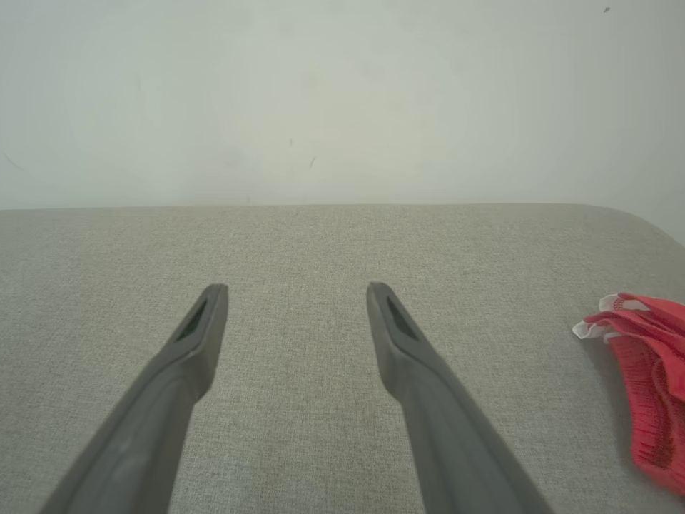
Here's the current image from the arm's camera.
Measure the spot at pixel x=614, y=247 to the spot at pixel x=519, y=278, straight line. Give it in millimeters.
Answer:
138 millimeters.
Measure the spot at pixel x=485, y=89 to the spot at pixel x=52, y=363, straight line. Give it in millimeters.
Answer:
585 millimeters.
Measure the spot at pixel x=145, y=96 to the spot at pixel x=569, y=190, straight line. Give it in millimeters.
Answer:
688 millimeters.
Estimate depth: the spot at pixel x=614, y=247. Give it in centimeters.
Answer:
38.0 centimeters.
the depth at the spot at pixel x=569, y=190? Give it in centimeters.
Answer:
59.0 centimeters.
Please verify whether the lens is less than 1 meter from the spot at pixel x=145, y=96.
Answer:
Yes.
